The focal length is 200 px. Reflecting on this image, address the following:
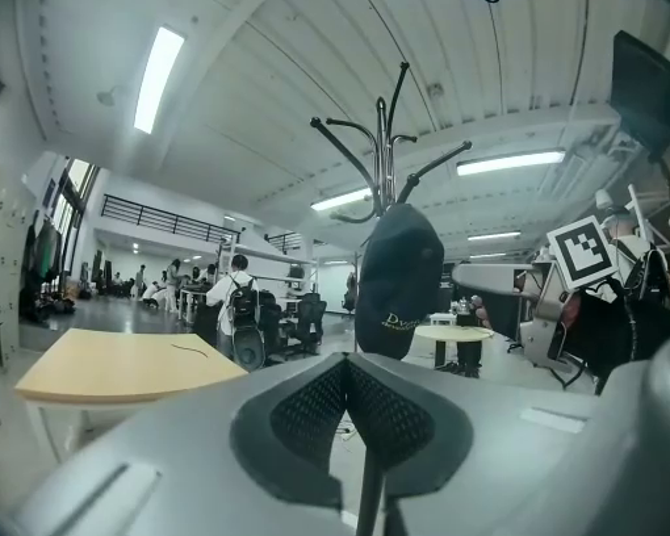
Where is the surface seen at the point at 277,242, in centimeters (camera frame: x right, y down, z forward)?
(-171.4, -76.0, 579.5)

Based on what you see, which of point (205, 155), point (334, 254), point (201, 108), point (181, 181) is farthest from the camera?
point (334, 254)

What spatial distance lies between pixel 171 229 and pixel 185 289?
117.31 inches

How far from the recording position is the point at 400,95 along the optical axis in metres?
1.316

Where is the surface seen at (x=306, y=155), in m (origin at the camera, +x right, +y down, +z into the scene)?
(-0.364, -1.401, 2.254)

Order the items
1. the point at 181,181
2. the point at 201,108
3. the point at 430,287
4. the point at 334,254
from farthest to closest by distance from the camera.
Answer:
the point at 334,254
the point at 181,181
the point at 201,108
the point at 430,287

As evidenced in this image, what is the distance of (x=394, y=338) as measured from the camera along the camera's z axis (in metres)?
0.312

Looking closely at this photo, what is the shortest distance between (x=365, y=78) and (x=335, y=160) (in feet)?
3.876

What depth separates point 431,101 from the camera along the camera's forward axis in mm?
1323

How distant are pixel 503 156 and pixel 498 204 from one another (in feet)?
6.626

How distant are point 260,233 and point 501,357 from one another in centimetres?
666.1

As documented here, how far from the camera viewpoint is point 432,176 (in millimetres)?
2496

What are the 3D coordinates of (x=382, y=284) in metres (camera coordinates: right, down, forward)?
(0.070, 0.024, 0.284)

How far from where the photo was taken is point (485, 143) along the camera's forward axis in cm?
161.2

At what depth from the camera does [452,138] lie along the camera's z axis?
156.8cm

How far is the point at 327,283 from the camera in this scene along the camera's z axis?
6339 mm

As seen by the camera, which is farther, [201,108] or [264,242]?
[264,242]

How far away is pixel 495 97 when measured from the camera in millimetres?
1084

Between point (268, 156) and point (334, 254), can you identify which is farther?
point (334, 254)

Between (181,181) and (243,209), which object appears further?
(243,209)

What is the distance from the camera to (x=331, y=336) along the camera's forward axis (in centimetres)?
481.0

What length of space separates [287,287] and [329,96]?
141.63 inches

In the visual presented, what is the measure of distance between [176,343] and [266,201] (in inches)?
113.27
